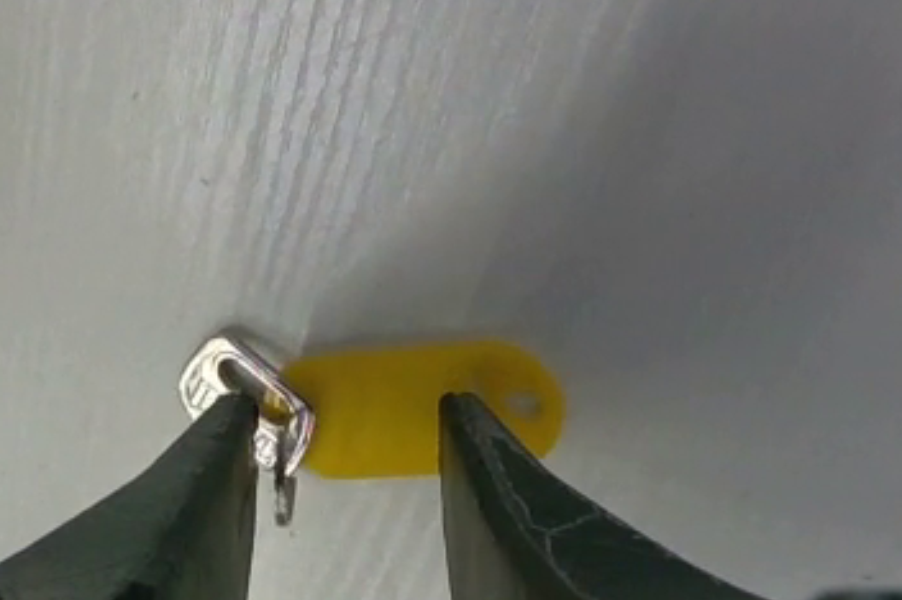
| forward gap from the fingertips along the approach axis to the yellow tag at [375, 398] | 6 millimetres |
